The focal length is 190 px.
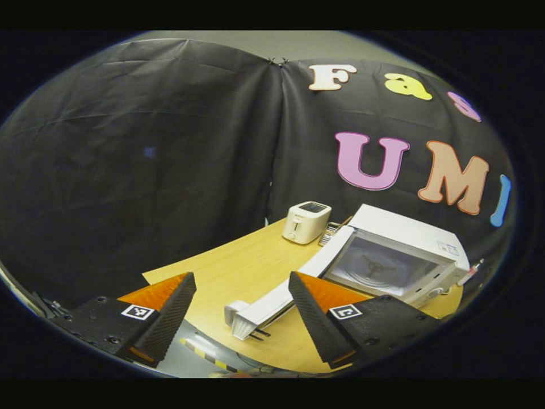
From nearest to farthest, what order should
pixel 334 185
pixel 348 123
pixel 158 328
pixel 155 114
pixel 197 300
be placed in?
pixel 158 328
pixel 197 300
pixel 155 114
pixel 348 123
pixel 334 185

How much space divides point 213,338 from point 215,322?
48mm

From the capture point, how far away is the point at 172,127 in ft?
1.684

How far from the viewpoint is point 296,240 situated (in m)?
0.686

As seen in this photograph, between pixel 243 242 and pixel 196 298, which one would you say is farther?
pixel 243 242

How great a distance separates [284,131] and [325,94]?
0.292 metres

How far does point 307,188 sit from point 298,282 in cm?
74.5

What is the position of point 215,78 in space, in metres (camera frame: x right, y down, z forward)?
(-0.199, -0.582, 0.533)

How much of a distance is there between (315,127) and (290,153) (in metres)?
0.185

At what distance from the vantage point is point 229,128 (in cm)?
66.8

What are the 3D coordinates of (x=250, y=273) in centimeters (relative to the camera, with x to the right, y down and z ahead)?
(-6.0, 23.0, 49.5)

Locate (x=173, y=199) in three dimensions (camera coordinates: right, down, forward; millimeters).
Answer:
(-373, -23, 613)

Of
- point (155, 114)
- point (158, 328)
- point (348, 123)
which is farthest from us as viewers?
point (348, 123)

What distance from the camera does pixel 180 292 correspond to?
0.097 m

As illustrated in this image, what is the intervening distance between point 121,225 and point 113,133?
37.3 centimetres

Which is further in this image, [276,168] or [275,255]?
[276,168]

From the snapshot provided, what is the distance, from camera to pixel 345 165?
70.5 centimetres

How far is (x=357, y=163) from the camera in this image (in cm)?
66.5

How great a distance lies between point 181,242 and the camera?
693 mm

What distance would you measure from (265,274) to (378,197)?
21.44 inches

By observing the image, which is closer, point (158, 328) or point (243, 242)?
point (158, 328)

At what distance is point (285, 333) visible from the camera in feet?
0.970

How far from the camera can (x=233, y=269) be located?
50.0 cm
